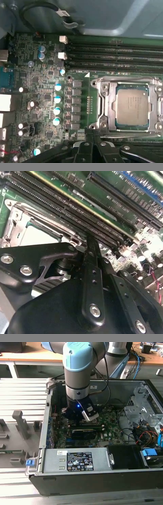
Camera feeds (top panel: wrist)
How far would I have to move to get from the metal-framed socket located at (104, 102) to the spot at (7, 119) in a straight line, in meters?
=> Approximately 0.115 m.
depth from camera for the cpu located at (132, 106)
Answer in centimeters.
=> Approximately 16.6 cm.
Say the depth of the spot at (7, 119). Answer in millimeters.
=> Approximately 150 mm.
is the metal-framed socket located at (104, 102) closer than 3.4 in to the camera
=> No.
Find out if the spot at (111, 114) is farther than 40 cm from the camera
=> No.
